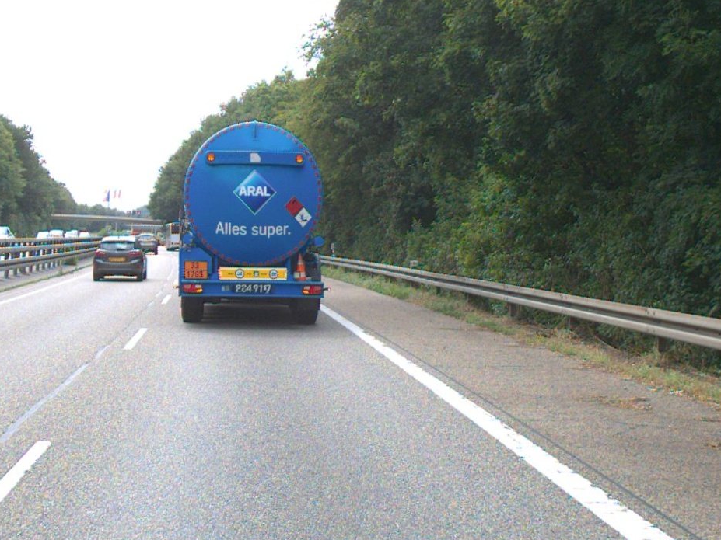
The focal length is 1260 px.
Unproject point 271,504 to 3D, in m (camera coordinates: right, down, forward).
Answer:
(-0.51, 1.29, 7.27)

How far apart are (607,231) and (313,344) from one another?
969 cm

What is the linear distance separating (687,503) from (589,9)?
14.2 metres

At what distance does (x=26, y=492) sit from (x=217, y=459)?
1.58m

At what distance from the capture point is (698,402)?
12457mm

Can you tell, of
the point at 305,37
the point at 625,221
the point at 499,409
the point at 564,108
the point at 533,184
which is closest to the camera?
the point at 499,409

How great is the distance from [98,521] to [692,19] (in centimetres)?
1620

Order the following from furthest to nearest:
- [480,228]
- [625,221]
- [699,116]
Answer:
[480,228]
[625,221]
[699,116]

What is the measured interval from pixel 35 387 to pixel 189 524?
625 cm

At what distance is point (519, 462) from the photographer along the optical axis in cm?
889

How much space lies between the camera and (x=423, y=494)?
7.65m

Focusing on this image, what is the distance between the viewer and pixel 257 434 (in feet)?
32.5

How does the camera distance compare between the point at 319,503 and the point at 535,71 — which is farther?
the point at 535,71

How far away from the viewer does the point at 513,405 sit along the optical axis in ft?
39.2

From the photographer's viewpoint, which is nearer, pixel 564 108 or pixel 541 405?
pixel 541 405

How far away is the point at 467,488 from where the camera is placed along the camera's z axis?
7.91 metres

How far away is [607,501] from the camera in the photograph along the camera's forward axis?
303 inches

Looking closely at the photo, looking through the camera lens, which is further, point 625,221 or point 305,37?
point 305,37

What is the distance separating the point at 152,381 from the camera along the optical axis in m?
13.3

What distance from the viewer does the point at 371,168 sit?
55.4 m

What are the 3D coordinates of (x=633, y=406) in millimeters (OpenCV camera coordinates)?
(2552, 1224, 12044)

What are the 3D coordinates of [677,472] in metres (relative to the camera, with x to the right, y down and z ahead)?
(2.10, 1.28, 8.56)

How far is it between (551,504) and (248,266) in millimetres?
13735
